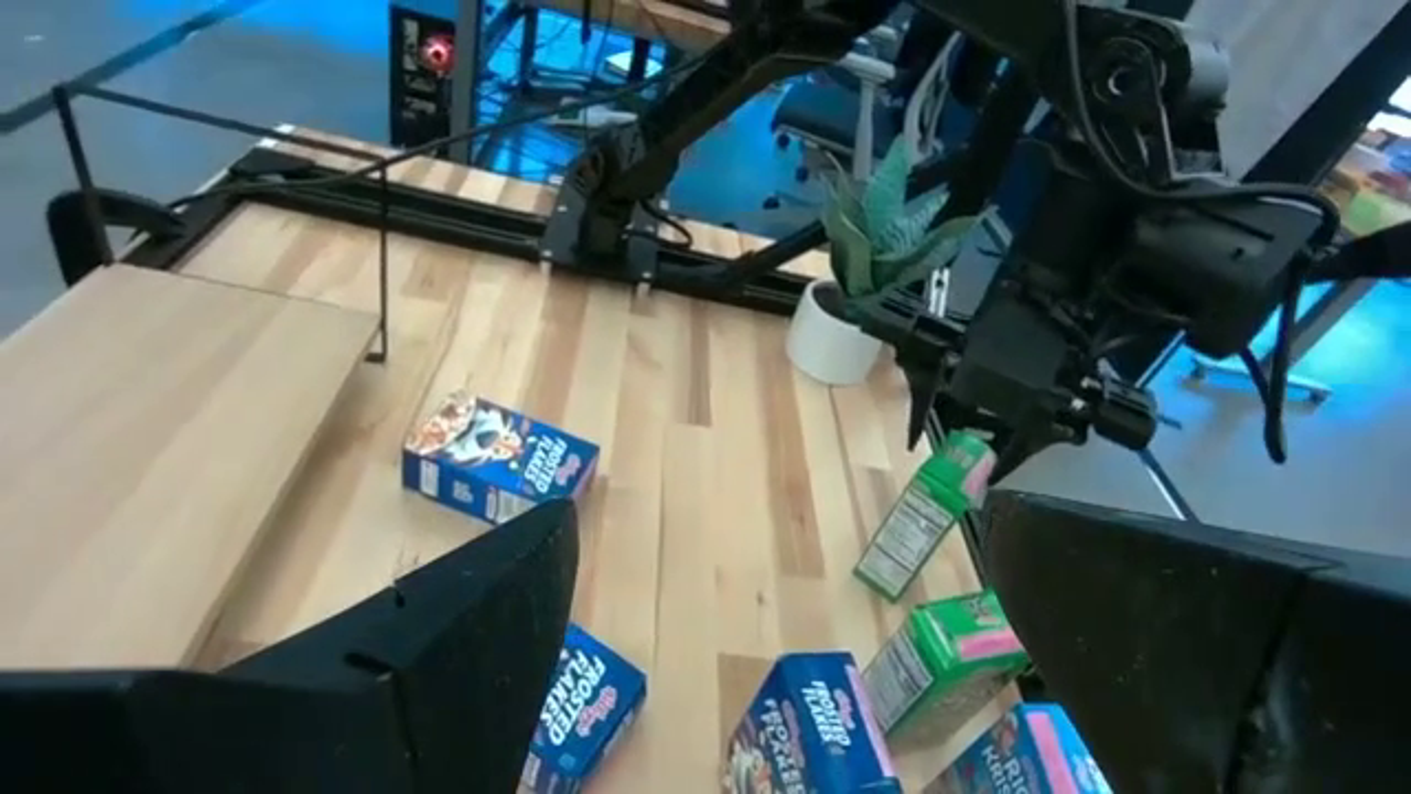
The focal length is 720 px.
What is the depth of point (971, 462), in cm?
48.8
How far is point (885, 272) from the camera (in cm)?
67.5
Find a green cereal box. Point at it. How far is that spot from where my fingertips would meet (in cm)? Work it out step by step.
Where the fingertips would meet: at (777, 528), depth ≈ 11.0 cm
Green cereal box: at (942, 492), depth ≈ 49.7 cm
Forward = object depth − fingertip depth = 49.7 − 11.0 = 38.7 cm
Right of the fingertips ≈ 15.1 cm
Down from the fingertips ≈ 4.3 cm
Total distance = √(forward² + right² + down²) = √(38.7² + 15.1² + 4.3²) = 41.8 cm
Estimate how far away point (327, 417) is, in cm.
49.8
